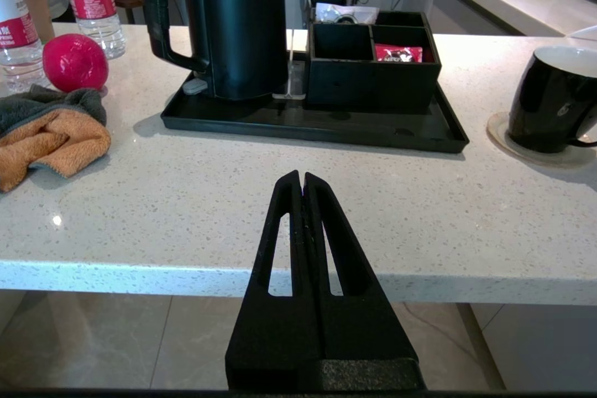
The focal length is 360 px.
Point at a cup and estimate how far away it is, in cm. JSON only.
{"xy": [557, 105], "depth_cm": 37.2}
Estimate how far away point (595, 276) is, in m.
0.289
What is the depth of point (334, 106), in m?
0.487
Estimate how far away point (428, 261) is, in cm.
29.8
